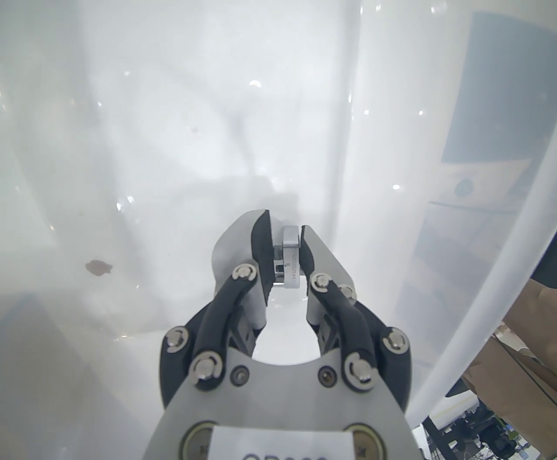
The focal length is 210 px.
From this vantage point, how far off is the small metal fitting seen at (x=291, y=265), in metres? Close to 0.13 metres.
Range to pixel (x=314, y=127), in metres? About 0.12 metres.
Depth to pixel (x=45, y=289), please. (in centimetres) Pixel (x=45, y=289) sits about 12 centimetres away.
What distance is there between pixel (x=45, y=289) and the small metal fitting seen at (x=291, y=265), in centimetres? I'd say 15 centimetres.
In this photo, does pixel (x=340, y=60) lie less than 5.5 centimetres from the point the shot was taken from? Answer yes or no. no
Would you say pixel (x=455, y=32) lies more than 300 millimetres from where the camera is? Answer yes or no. no
